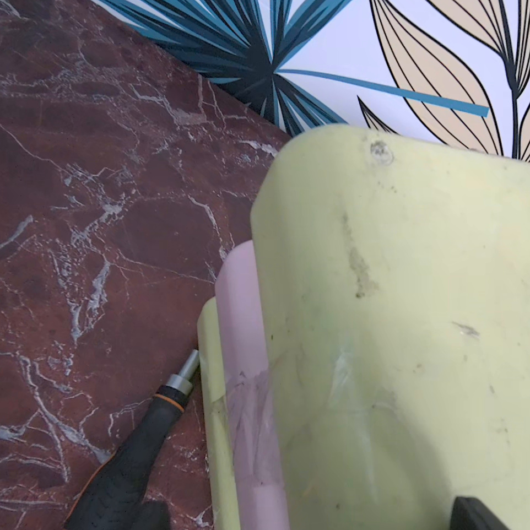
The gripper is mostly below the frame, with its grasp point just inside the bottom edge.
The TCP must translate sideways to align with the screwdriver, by 123mm to the left.
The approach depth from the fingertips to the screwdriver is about 96mm.
